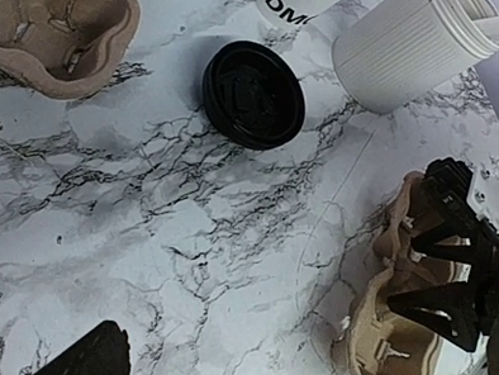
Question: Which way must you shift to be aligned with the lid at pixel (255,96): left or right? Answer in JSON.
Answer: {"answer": "left"}

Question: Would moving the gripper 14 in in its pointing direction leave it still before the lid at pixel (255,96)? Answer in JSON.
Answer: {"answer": false}

